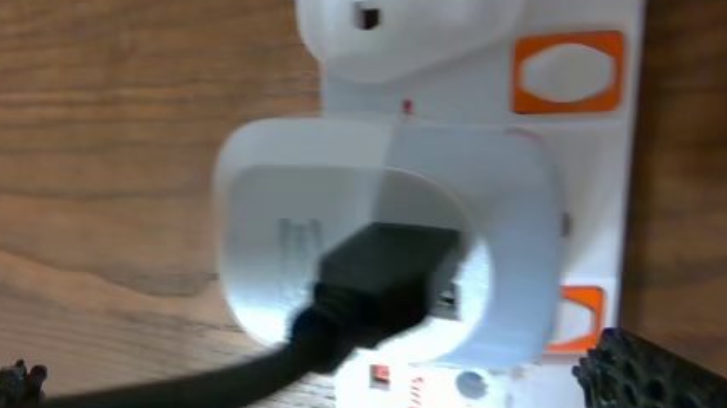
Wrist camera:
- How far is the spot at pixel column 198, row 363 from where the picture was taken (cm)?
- Around 19.7 cm.
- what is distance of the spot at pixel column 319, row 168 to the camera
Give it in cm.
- It's roughly 9.8 cm from the lens.
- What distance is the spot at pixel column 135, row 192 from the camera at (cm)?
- Looks like 18.5 cm.
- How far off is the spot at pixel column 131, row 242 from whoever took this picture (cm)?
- That's 19.2 cm.
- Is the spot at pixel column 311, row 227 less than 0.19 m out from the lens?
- yes
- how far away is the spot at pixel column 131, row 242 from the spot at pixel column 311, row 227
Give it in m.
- About 0.118 m, straight-line.
